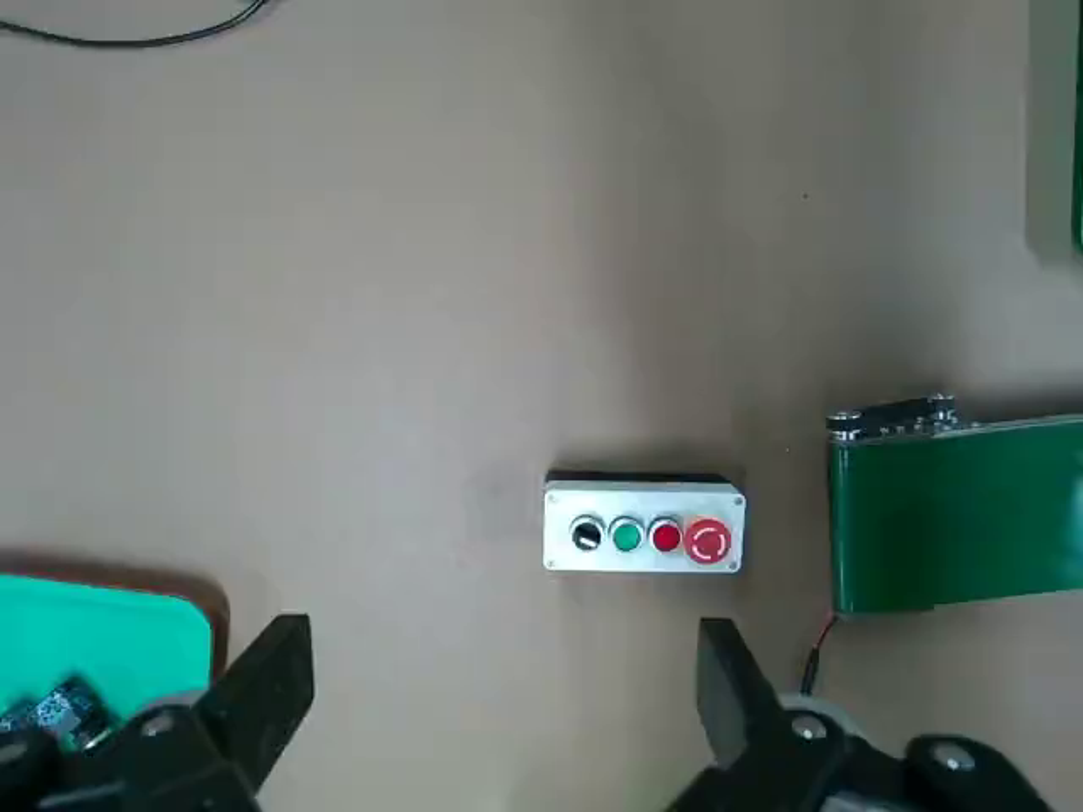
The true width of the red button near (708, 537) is 3.6 cm.
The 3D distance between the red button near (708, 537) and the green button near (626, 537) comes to 6.6 cm.
